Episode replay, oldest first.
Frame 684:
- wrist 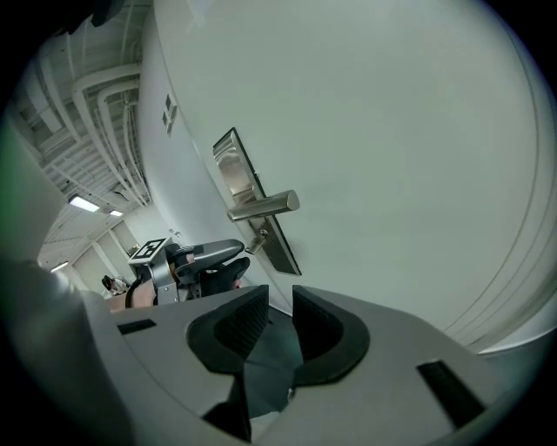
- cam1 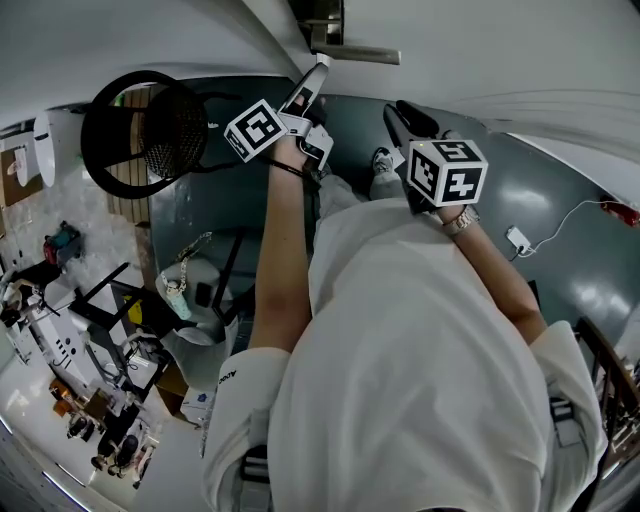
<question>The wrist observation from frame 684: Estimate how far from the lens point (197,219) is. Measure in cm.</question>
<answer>I'd say 83.2 centimetres.</answer>
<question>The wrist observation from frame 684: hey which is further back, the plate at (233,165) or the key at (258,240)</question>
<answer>Probably the key.</answer>
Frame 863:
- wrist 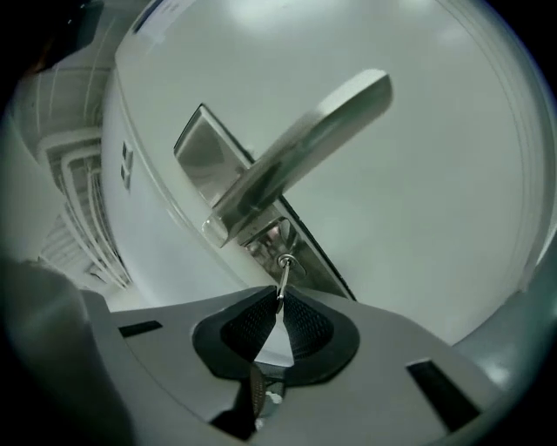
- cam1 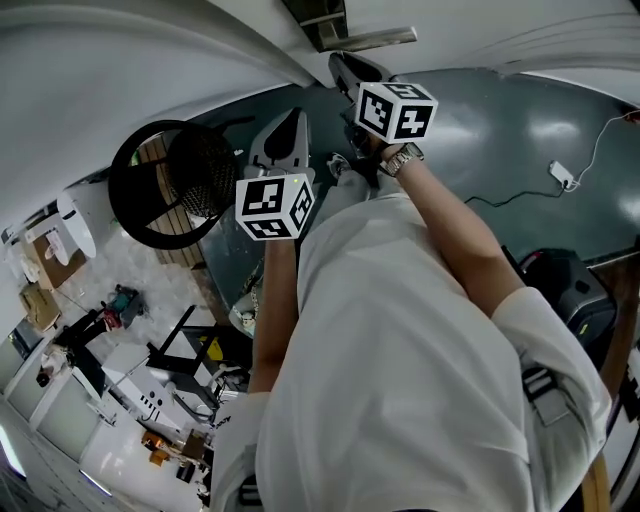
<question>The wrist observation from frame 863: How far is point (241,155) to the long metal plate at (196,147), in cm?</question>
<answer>About 5.4 centimetres, straight-line.</answer>
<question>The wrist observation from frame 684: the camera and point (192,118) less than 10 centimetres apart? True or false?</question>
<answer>False.</answer>
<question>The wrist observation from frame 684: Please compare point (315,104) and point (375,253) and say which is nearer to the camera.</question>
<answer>The closer one is point (315,104).</answer>
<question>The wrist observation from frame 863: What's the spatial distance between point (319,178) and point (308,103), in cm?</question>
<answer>It's about 6.5 centimetres.</answer>
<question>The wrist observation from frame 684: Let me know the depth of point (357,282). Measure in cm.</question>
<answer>I'd estimate 23.0 centimetres.</answer>
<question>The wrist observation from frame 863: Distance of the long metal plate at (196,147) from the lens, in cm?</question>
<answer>The depth is 11.0 centimetres.</answer>
